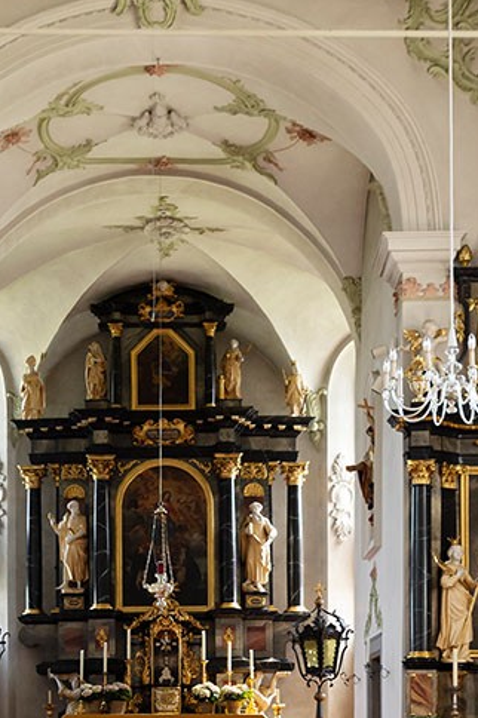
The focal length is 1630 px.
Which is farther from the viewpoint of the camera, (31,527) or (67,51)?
(31,527)

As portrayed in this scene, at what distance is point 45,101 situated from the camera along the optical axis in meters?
17.5

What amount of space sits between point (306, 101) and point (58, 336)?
409 inches

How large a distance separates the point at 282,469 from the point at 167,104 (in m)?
8.57

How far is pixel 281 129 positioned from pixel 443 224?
3.88 meters

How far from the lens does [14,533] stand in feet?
86.3

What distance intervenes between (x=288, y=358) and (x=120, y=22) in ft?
35.6

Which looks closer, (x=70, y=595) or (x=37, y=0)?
(x=37, y=0)

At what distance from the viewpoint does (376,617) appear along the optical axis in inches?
725

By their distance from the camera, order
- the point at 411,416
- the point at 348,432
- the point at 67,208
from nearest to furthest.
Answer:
the point at 411,416 → the point at 67,208 → the point at 348,432

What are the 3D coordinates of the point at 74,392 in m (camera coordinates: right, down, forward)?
(-2.72, 0.55, 27.10)

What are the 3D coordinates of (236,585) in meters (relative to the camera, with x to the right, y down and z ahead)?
(-0.03, 3.49, 25.09)

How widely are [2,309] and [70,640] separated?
534cm

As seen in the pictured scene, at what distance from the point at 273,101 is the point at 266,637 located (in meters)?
10.0

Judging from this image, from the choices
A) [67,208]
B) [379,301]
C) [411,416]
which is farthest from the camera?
[67,208]

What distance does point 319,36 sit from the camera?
1611 cm

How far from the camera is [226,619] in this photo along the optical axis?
24908mm

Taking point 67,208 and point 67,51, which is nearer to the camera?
point 67,51

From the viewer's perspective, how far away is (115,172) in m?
21.4

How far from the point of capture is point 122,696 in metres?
22.3

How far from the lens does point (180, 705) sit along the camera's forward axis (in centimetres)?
2361

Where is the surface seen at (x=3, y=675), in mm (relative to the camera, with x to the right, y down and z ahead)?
(-3694, 4954, 25173)

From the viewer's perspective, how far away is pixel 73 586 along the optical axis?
81.8 ft
